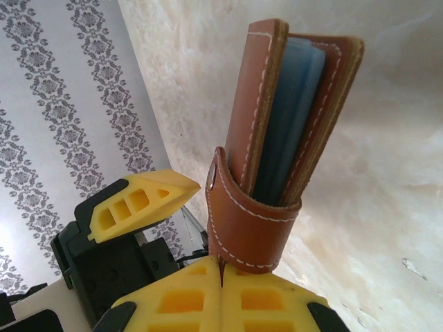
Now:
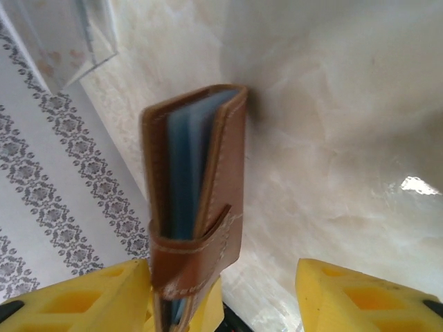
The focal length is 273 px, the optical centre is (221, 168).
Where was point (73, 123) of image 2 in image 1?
[102, 45]
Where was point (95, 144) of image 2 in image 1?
[121, 72]
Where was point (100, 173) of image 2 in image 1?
[121, 104]
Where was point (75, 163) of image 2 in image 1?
[98, 88]
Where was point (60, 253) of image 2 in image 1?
[72, 174]
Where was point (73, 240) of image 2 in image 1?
[86, 164]
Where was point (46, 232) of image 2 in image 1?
[61, 151]
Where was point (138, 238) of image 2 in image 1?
hidden
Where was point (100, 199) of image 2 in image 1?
[118, 130]
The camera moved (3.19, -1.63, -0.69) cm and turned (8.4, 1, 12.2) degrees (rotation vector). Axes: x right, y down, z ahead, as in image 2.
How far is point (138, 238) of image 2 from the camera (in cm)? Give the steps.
Same point in image 1: hidden, so can't triangulate
Depth ≈ 73.6 cm
